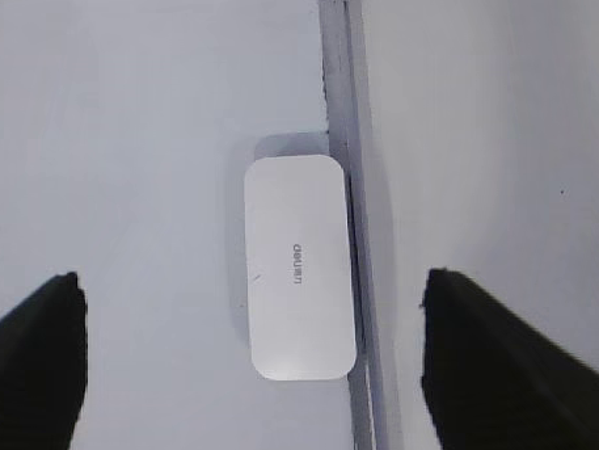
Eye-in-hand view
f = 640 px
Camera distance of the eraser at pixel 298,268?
Maybe 15.5 inches.

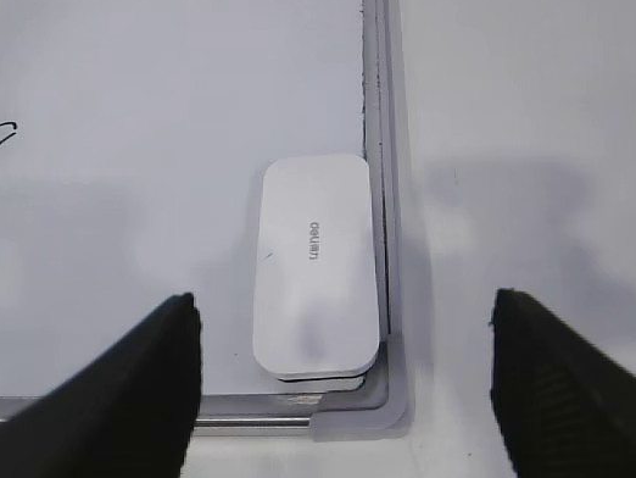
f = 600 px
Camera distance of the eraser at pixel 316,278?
Maybe 11.8 inches.

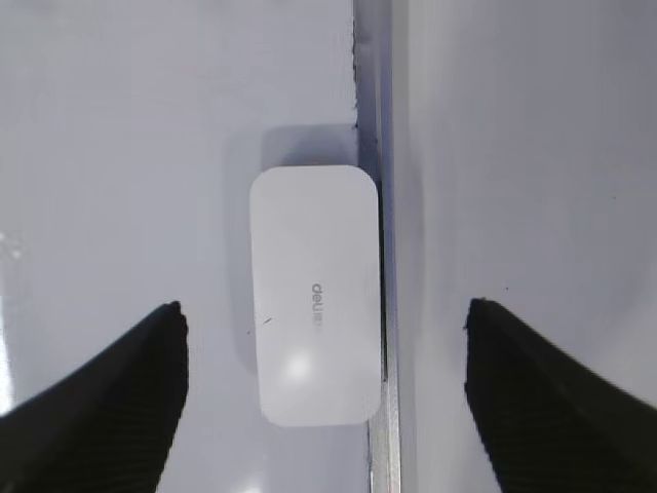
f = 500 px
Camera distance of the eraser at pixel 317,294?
Maybe 9.6 inches.

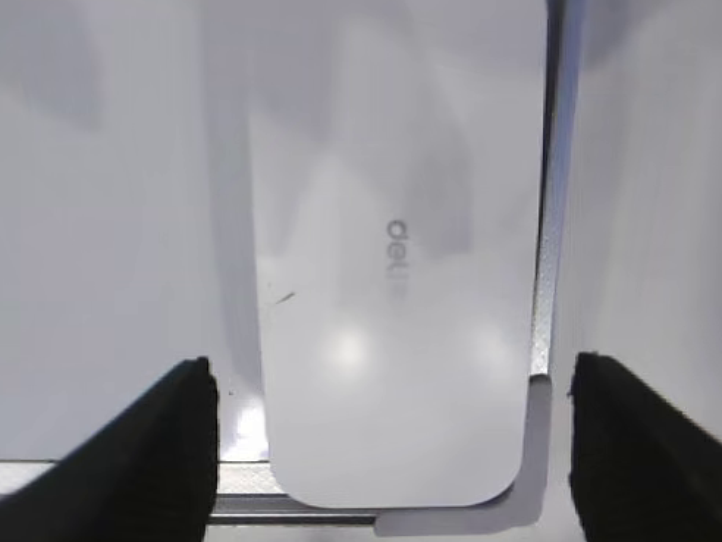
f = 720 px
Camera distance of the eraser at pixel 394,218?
Maybe 6.0 inches.

